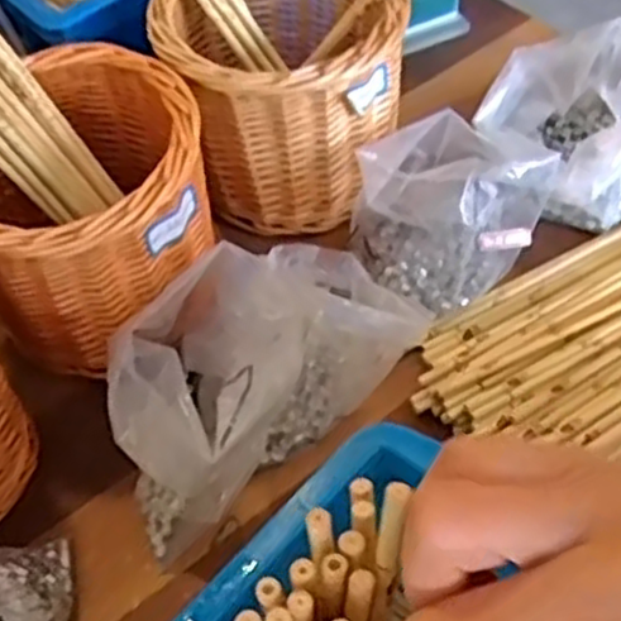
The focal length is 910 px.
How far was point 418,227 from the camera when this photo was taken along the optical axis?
24.53 inches

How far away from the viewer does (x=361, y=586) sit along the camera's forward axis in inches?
9.21

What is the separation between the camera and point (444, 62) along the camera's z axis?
86.1 centimetres

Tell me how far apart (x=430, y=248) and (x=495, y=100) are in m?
0.134

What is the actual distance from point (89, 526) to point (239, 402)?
14.0 cm

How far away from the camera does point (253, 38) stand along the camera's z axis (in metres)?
0.645

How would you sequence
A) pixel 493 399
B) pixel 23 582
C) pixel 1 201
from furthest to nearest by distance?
pixel 1 201 → pixel 493 399 → pixel 23 582

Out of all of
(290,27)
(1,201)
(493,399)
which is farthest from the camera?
(290,27)

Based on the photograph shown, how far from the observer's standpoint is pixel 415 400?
0.570 meters

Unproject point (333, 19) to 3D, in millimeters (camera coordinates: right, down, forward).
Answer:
(18, -225, 703)

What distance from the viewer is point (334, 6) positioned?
69.4cm

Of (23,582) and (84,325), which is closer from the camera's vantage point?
(23,582)

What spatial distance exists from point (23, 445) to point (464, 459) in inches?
16.36

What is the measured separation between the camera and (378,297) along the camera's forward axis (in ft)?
1.940

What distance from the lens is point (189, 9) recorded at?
0.661 m

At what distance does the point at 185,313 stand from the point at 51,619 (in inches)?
8.10

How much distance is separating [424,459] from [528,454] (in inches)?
7.79

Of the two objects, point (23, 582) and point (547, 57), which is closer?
point (23, 582)

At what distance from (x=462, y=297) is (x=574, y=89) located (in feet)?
0.649

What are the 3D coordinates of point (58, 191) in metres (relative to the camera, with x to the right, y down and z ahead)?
(-0.160, -0.076, 0.586)

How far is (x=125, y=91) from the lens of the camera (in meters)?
0.611

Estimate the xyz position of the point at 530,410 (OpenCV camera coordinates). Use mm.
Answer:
(131, 60, 534)

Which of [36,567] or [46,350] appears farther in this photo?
[46,350]
